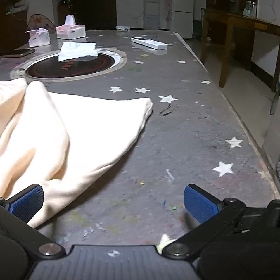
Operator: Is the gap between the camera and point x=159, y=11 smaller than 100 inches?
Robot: No.
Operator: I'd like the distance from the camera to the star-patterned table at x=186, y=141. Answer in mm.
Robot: Looks like 262 millimetres.
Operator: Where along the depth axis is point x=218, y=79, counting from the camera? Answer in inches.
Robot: About 93.5 inches from the camera.
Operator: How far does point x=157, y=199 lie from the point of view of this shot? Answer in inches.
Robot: Point x=157, y=199 sits about 7.5 inches away.
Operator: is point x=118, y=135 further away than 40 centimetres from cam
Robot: No.
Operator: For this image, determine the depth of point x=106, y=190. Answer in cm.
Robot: Depth: 19.6 centimetres.
